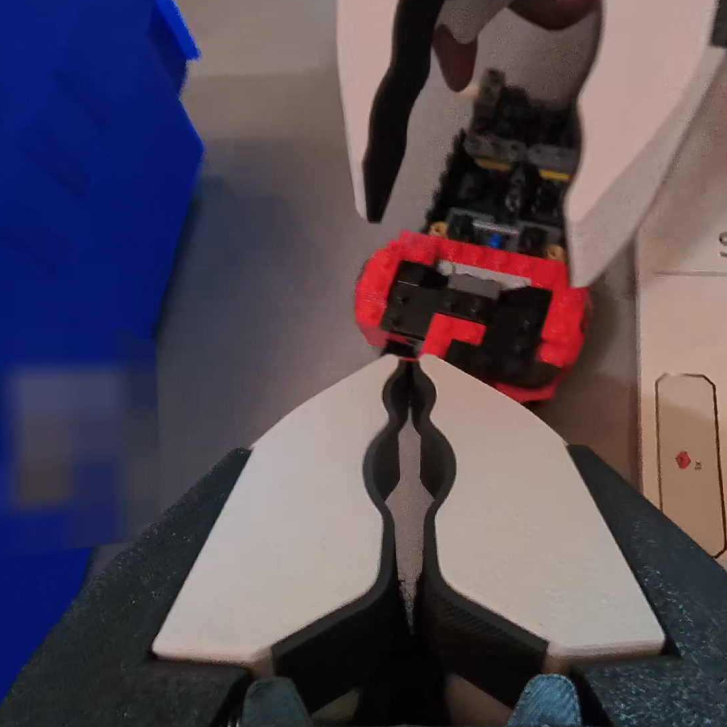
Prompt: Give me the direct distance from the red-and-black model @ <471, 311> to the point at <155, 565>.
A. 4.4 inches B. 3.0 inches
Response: A.

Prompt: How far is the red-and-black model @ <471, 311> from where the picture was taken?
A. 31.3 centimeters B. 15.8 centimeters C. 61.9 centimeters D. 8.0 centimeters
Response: B.

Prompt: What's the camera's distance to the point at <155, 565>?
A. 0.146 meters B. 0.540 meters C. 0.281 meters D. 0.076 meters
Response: D.

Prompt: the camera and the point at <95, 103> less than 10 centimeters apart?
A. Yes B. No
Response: B.

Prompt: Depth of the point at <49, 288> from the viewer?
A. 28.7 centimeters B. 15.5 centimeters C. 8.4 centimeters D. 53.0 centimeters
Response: B.

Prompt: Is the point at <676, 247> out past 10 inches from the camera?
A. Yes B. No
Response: B.

